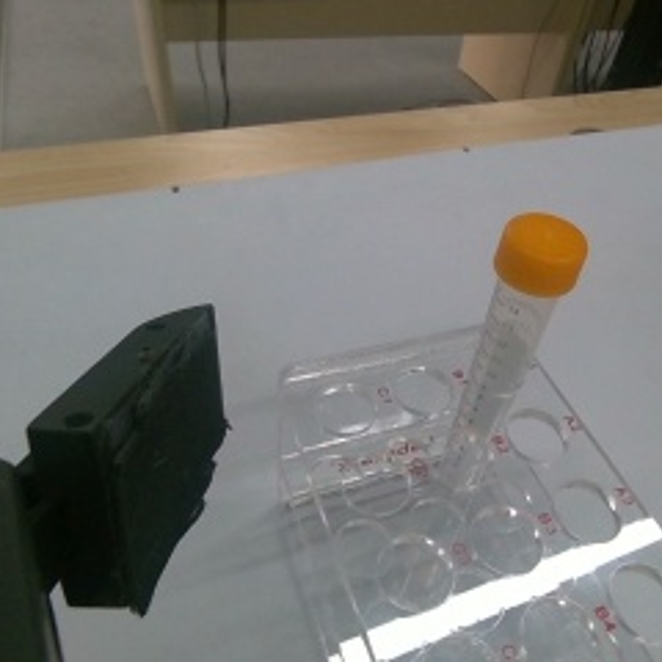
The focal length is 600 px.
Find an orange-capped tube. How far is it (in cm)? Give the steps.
Pixel: (542, 252)
Opposite edges: (455, 483), (555, 217)
Size in the image = sqrt((555 - 455)^2 + (483 - 217)^2) = 284 px
Physical size ≈ 7.2 cm
Distance from the camera = focal length * physical size / size in the image = 600 * 7.2 / 284 = 15.2 cm
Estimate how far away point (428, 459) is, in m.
0.16
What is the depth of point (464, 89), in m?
2.18
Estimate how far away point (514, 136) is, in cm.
49.5
